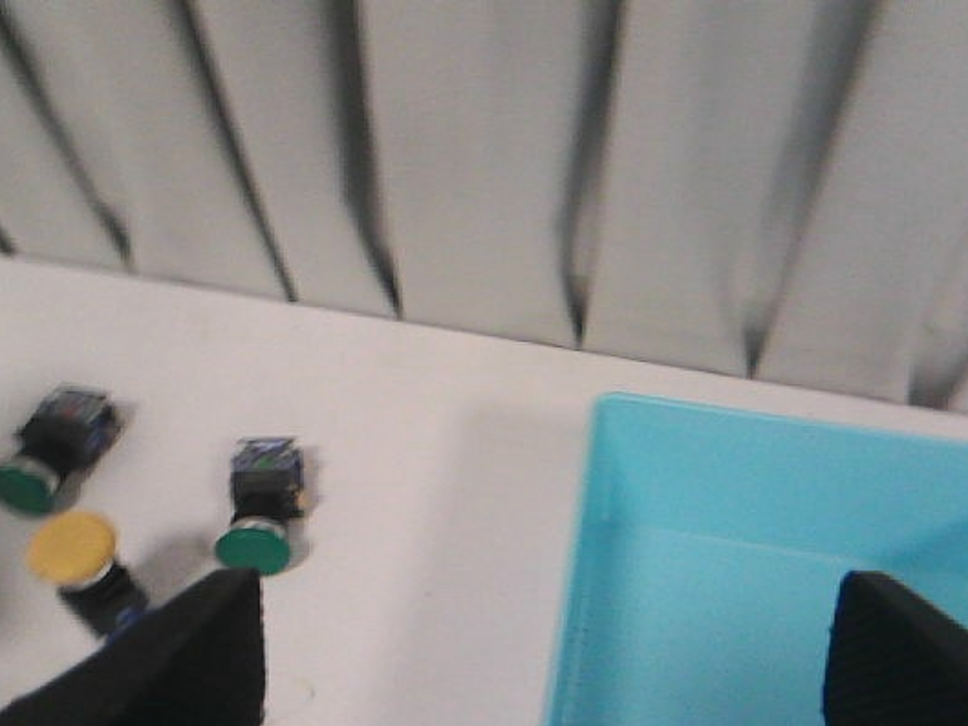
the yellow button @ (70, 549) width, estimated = 1.5 inches
